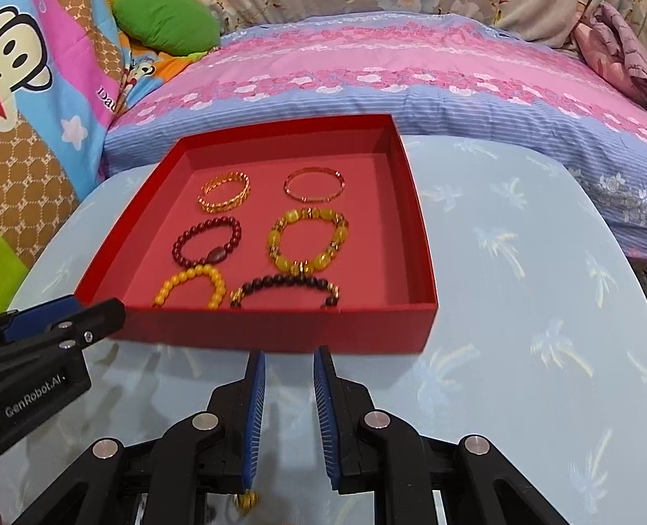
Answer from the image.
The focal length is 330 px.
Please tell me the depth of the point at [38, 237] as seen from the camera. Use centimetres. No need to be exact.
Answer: 32
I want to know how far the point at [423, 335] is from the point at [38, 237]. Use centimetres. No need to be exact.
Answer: 46
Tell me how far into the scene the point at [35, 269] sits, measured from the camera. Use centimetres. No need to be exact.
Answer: 29
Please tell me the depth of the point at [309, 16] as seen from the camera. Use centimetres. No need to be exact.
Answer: 91
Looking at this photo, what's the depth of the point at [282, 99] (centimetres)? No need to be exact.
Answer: 41
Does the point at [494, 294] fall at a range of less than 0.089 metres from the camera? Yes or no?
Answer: No
